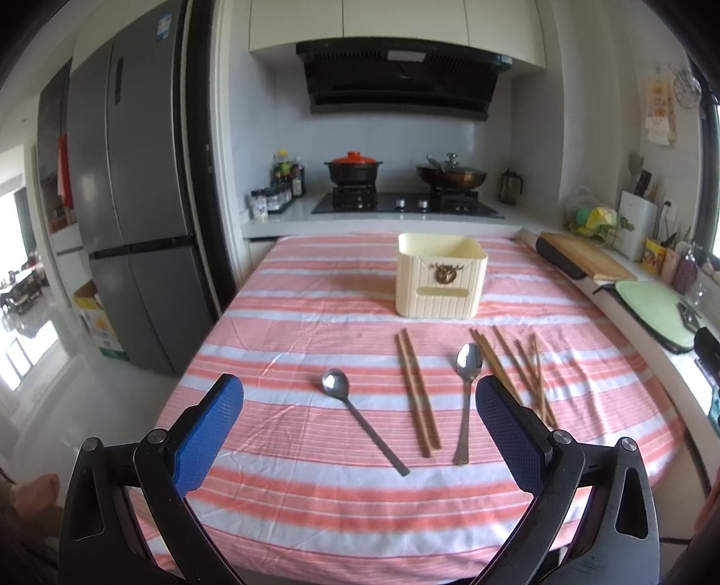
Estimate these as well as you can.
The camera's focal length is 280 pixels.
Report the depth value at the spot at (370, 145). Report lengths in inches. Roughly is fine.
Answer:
approx. 49 in
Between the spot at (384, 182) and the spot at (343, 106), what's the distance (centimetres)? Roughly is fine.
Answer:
approx. 45 cm
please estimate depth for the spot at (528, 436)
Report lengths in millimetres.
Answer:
approx. 67 mm
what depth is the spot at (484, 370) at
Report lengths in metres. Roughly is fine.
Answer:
approx. 0.38 m
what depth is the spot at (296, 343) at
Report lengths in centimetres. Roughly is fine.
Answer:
approx. 45 cm
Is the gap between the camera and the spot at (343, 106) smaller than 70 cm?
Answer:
nope
